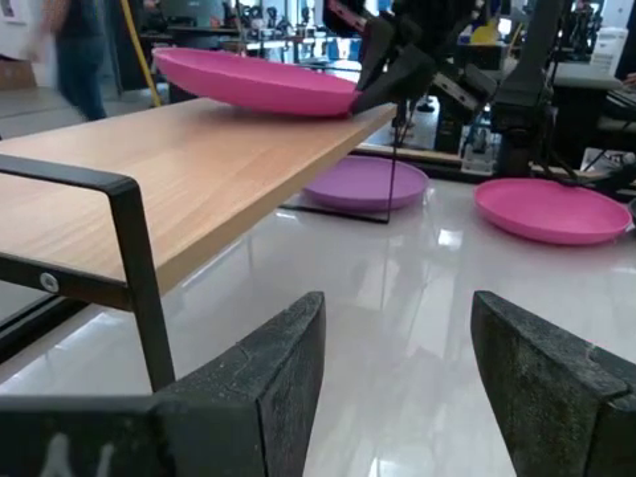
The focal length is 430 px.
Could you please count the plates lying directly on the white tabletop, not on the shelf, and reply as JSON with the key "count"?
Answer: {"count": 2}
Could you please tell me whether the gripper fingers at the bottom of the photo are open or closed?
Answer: The gripper fingers are open, with a clear gap between them.
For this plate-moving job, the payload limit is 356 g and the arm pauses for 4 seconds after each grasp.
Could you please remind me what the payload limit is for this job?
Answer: The payload limit for this job is 356 g.
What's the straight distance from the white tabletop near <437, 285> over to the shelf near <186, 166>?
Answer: 267 millimeters
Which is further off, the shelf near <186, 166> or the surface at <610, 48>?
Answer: The surface at <610, 48> is more distant.
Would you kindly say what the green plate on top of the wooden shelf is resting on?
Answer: The plate on top of the shelf is actually pink rather than green, and it is resting on the wooden board.
